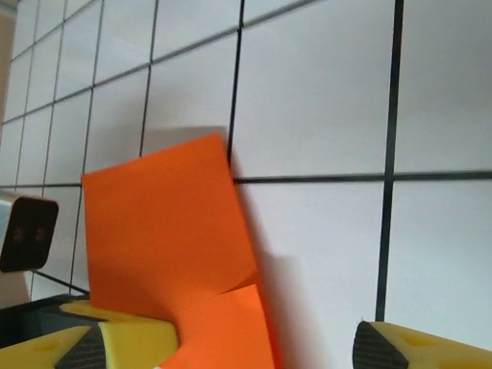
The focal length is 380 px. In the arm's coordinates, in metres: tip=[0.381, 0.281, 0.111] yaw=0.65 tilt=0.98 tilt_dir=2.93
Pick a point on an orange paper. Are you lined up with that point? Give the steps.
Orange paper: at (170, 250)
Where the gripper would land if lowered straight down: (389, 317)
Error right in the picture ~ -0.111 m
Error up in the picture ~ 0.036 m
Picture right, in the arm's axes = (cos(yaw), sin(yaw)) = (cos(0.65), sin(0.65)) = (0.796, 0.605)
Picture up, in the arm's axes = (-sin(yaw), cos(yaw)) = (-0.605, 0.796)
Move = error right * picture right + error up * picture up = -0.111 * (0.796, 0.605) + 0.036 * (-0.605, 0.796) = (-0.110, -0.038) m
New position = tip + move = (0.381, 0.281) + (-0.110, -0.038) = (0.271, 0.243) m
Length of the move = sqrt((-0.110)**2 + (-0.038)**2) = 0.116 m
Lined up (within 0.02 m)? 0.116 >= 0.02, so no
